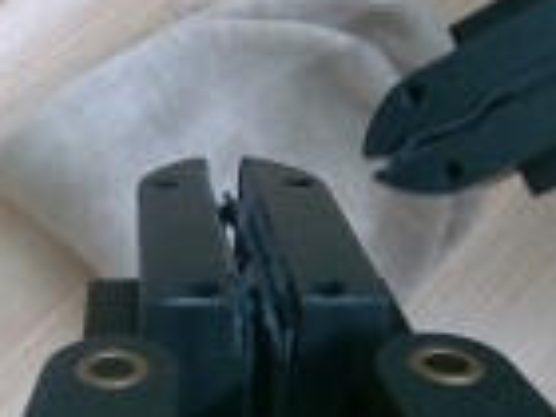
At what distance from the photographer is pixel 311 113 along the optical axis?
0.181 m

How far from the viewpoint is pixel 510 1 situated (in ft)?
0.429

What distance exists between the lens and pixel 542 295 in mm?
223

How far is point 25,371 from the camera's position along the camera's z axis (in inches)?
6.67

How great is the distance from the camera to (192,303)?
0.256ft

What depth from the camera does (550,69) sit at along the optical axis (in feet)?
0.401

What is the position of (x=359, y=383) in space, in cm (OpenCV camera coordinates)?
(0.7, 1.6, 8.1)

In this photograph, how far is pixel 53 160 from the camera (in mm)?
159

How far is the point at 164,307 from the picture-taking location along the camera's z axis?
78mm

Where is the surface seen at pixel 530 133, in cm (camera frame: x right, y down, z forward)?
(3.4, -1.0, 12.4)

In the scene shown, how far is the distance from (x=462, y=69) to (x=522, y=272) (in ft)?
0.355

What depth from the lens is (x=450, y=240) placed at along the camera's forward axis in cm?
21.2

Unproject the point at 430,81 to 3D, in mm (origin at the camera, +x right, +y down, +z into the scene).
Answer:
(21, -18, 128)

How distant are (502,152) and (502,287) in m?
0.101
